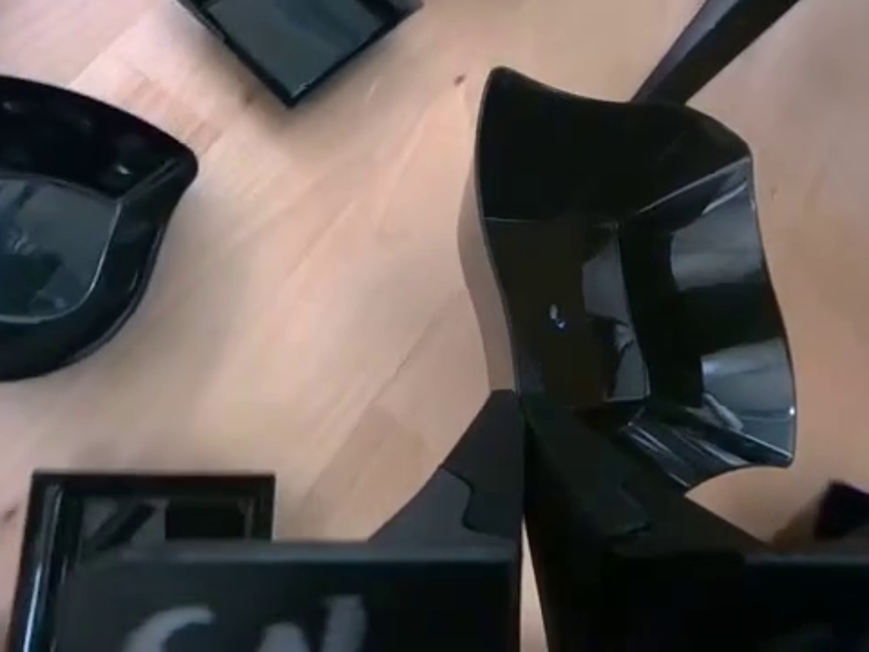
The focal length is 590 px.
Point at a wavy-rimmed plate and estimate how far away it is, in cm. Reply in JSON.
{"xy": [11, 225], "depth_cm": 17.2}
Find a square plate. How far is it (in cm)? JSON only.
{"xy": [296, 35], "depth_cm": 20.0}
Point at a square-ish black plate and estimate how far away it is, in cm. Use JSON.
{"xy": [636, 299], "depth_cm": 15.0}
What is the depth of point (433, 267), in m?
0.20
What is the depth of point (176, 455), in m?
0.17
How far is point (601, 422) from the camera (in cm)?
13.9
